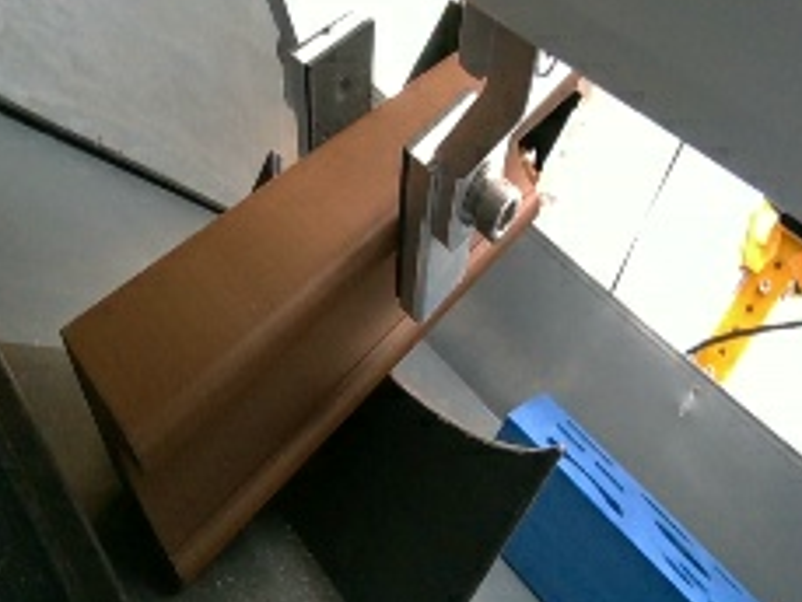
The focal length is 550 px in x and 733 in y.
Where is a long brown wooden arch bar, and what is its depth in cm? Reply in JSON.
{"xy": [211, 376], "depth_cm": 9.3}
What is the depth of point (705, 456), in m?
0.49
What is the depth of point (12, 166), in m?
0.25
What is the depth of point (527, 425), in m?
0.31
